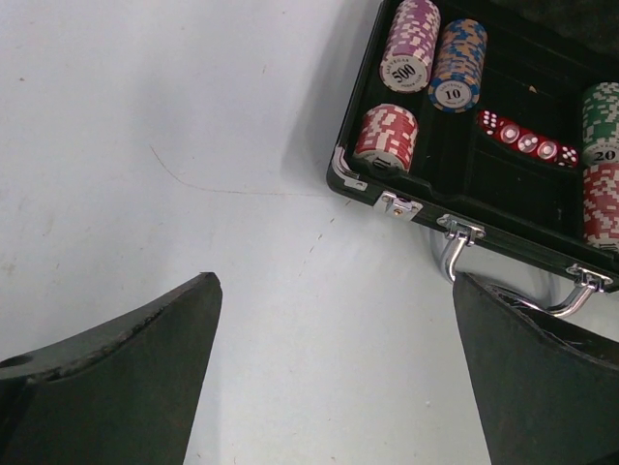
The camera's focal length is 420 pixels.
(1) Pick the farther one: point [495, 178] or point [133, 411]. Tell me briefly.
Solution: My answer is point [495, 178].
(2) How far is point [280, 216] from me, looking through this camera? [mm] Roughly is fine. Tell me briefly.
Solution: That's 284 millimeters.
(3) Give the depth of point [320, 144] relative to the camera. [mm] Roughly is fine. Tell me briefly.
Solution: Approximately 313 millimeters.
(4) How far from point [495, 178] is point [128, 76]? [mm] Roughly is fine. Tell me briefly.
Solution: My estimate is 285 millimeters.
